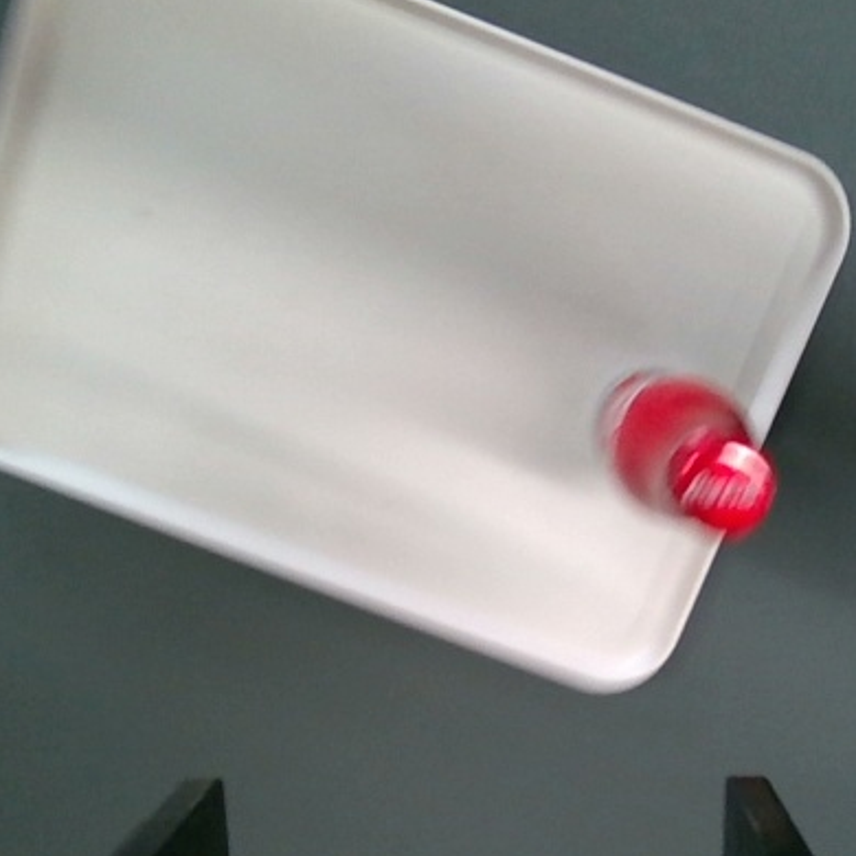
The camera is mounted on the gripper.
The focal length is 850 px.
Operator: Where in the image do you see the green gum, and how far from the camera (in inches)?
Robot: Green gum not found.
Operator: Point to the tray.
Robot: (356, 303)
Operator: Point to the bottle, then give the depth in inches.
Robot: (683, 446), 11.5 inches
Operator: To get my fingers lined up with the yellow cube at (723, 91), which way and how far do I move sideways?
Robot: Yellow cube not visible.
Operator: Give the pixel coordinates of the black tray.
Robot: Black tray not visible.
